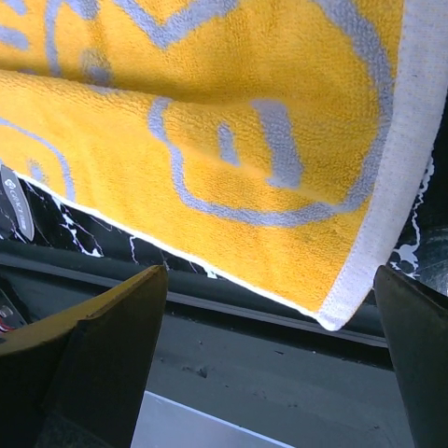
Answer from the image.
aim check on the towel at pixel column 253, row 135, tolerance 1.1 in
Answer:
no
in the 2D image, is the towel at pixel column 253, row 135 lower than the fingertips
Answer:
no
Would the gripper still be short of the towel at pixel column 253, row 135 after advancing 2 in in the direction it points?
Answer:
no
